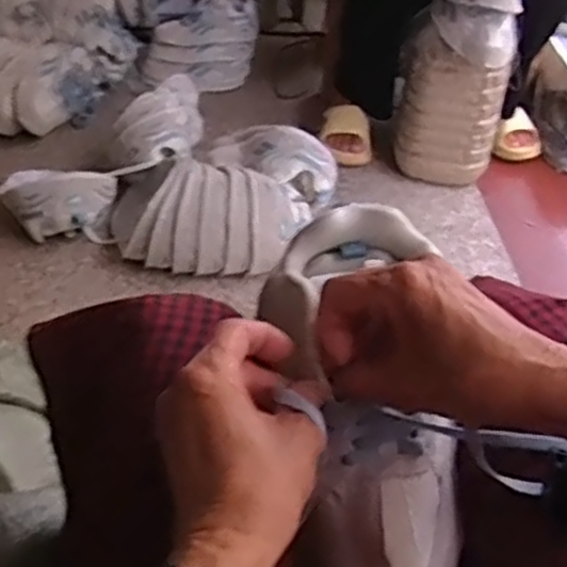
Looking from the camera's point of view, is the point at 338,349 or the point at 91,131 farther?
the point at 91,131

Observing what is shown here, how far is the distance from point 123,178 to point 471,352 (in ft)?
3.480

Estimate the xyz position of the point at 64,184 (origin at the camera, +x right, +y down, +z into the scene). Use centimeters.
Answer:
(-32.5, -15.1, 119.9)

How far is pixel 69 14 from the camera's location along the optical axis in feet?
5.097

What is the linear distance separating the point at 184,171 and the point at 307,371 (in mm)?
733

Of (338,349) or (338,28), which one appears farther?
(338,28)

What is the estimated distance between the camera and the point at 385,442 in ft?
1.470

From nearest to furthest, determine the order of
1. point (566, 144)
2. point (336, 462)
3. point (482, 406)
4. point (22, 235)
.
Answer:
point (482, 406)
point (336, 462)
point (22, 235)
point (566, 144)

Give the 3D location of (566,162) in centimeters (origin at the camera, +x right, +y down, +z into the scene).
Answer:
(55.2, -23.5, 147.0)

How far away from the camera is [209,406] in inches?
14.71

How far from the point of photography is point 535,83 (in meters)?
1.571

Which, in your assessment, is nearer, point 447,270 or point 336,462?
point 447,270

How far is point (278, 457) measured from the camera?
373mm

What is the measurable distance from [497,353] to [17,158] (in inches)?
50.12

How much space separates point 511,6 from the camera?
3.852 ft

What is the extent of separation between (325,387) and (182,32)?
1.337m

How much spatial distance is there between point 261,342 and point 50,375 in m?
0.160

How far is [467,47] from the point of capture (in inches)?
47.40

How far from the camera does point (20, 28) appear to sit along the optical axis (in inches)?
62.83

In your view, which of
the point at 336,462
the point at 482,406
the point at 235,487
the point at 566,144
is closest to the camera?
the point at 235,487

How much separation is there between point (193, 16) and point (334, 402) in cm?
133.9

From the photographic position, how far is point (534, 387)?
14.71 inches

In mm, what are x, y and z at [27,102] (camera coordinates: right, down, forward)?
(-459, -329, 1432)
